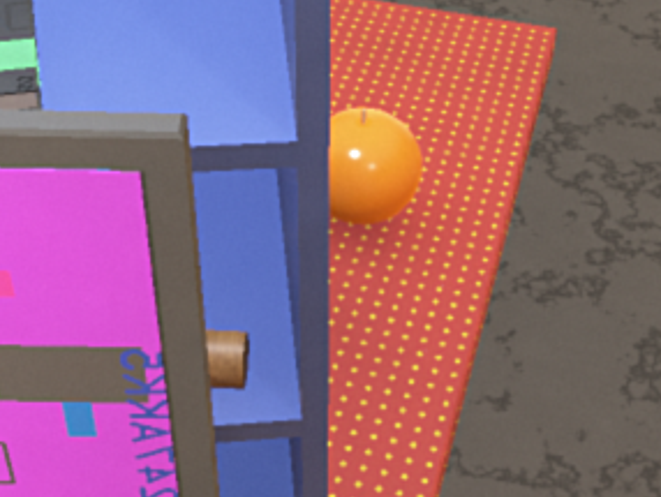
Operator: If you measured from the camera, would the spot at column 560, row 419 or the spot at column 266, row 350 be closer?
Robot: The spot at column 266, row 350.
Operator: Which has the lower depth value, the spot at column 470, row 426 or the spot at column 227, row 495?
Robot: The spot at column 227, row 495.
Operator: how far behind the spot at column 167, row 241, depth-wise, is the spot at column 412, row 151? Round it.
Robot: About 60 centimetres.
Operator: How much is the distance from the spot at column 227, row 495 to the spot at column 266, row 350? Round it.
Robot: About 15 centimetres.
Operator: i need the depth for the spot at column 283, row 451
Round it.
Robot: About 74 centimetres.
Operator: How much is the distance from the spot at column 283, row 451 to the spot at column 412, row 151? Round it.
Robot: About 23 centimetres.
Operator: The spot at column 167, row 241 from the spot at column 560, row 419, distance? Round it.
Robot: About 163 centimetres.
